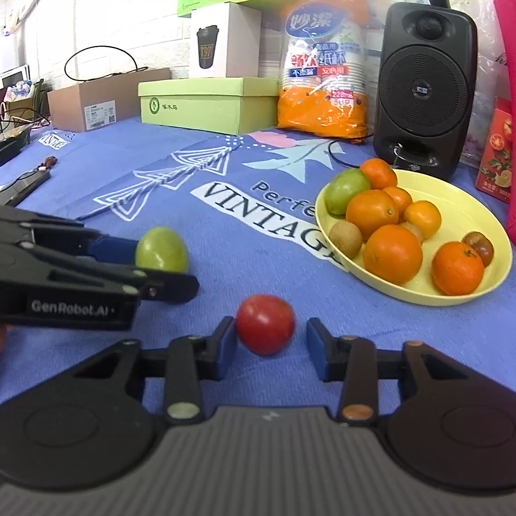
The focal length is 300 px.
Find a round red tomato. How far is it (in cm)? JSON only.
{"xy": [265, 324], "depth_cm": 14.3}
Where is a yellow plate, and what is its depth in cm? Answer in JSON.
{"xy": [478, 204], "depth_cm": 24.8}
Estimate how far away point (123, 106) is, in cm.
58.7
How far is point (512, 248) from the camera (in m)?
0.221
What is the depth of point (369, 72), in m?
0.401
